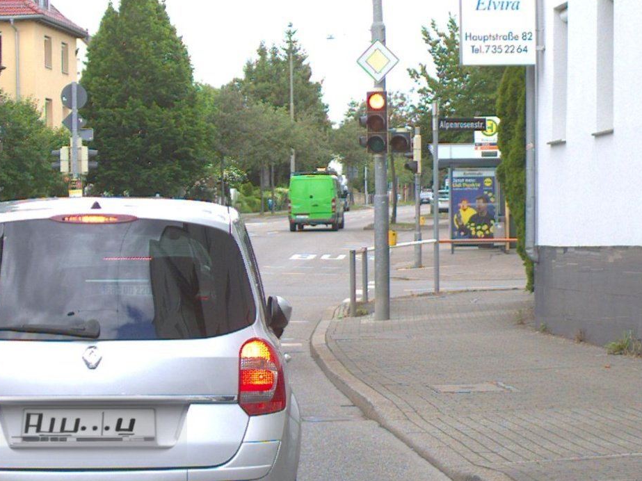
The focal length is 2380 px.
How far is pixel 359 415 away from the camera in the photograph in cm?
1784

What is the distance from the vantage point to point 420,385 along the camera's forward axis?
19.2 meters

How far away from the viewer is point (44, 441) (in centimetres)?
906

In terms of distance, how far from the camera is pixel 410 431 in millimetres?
16229

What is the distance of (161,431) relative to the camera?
9.11 metres

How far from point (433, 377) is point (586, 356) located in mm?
2486

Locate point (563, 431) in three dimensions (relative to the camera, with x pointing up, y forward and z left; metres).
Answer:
(-1.24, 15.53, -1.57)

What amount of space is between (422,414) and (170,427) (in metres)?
8.01

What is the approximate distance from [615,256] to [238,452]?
1458 centimetres

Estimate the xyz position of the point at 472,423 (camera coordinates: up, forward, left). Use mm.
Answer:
(-1252, 16414, -1041)

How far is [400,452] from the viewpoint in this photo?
597 inches

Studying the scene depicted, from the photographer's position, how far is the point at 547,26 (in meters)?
25.8

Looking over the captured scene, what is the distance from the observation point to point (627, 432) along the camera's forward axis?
15266 mm

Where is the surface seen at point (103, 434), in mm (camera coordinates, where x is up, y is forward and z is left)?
(-744, 9153, 836)

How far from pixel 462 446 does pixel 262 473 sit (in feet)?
19.3

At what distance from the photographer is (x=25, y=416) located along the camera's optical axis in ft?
29.9
